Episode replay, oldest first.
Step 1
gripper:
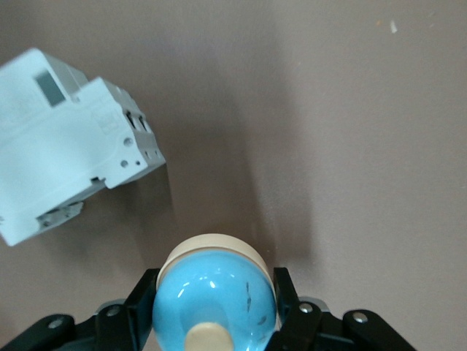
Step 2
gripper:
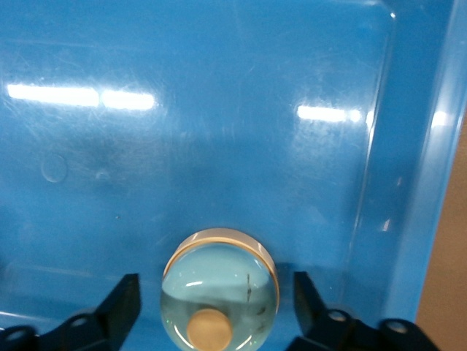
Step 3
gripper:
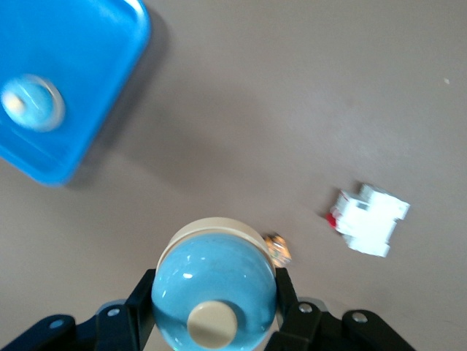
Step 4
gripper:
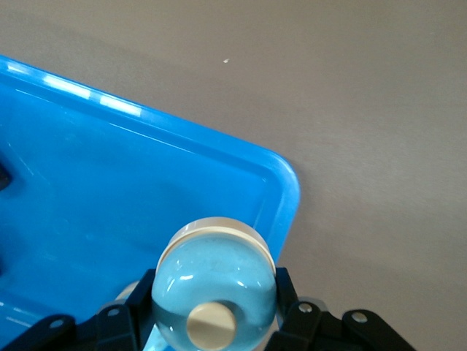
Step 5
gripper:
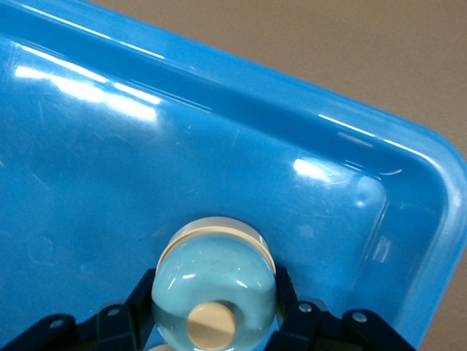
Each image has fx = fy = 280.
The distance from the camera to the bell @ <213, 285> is 116 mm.
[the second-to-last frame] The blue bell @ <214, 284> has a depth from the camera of 116 mm.
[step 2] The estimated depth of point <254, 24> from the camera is 142 mm.
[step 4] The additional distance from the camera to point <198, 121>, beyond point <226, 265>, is 132 mm.
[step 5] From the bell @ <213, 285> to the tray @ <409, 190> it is 102 mm.
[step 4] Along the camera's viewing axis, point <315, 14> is 239 mm out.
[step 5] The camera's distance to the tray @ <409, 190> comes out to 136 mm.
